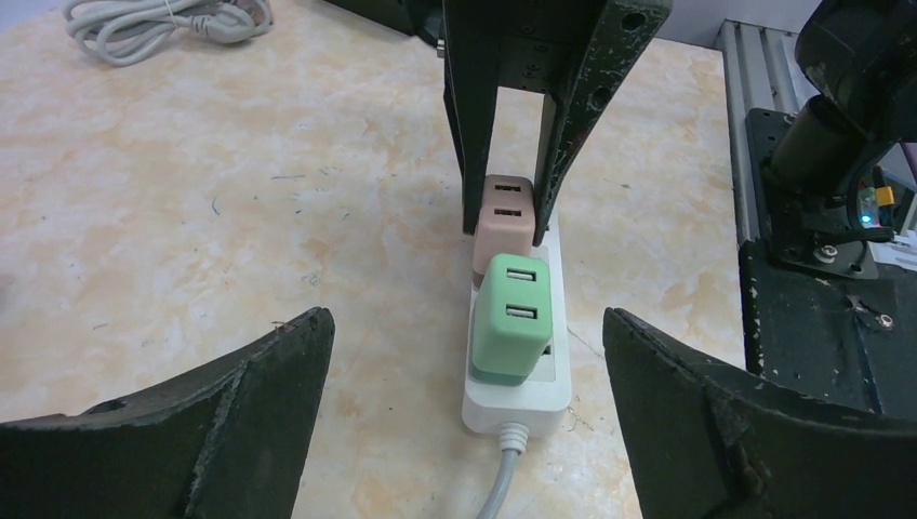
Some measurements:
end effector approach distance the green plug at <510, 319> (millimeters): 16
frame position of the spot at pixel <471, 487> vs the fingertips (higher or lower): lower
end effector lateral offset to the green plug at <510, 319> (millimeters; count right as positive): 17
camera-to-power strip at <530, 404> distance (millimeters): 211
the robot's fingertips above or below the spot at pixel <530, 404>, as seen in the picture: above
